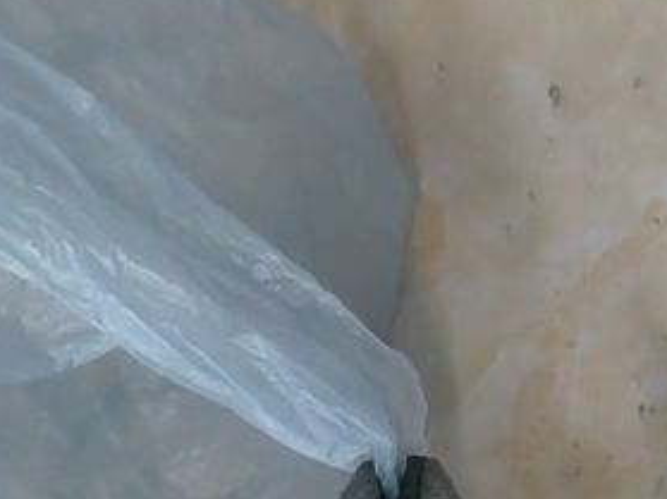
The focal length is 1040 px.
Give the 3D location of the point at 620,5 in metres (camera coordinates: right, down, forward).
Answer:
(0.069, -0.058, 0.247)

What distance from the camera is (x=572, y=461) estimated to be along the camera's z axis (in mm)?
252

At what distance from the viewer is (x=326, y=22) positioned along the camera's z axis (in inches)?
13.45

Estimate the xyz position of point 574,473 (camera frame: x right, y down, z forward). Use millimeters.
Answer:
(61, 56, 251)

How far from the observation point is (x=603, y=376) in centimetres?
24.6

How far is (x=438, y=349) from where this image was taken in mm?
293

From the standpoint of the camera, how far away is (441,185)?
29.5 centimetres

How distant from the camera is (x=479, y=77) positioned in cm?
28.4

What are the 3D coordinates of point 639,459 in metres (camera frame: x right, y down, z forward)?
(0.072, 0.050, 0.236)

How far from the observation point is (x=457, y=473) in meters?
0.284

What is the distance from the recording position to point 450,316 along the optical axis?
0.289 m

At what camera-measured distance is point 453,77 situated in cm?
29.3
